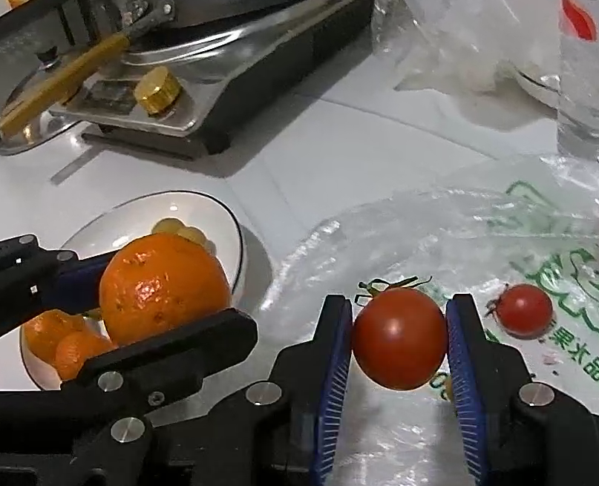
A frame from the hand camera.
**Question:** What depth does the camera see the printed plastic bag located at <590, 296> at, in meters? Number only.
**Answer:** 0.204

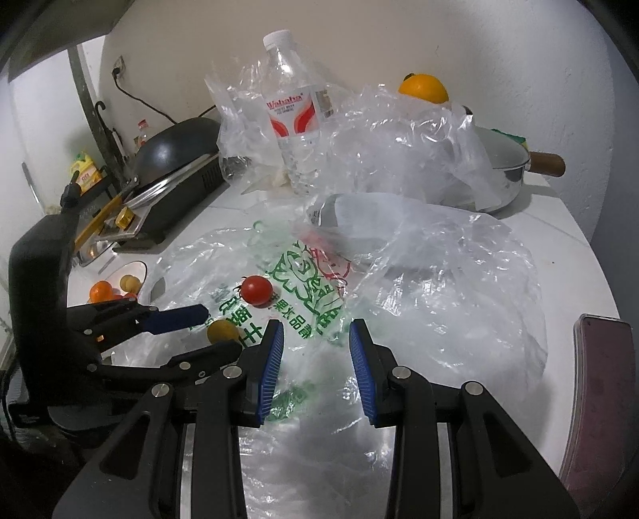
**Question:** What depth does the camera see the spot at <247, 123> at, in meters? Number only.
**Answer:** 0.272

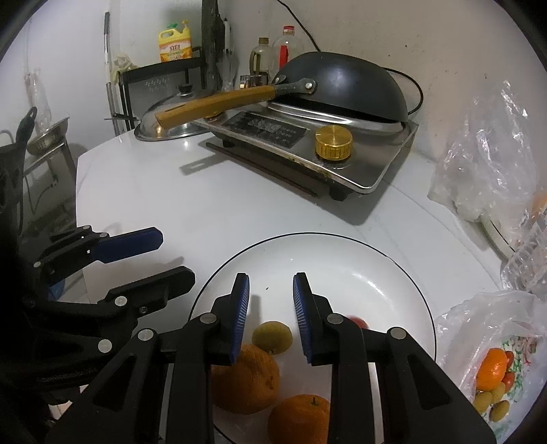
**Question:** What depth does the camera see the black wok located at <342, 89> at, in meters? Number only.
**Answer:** 0.273

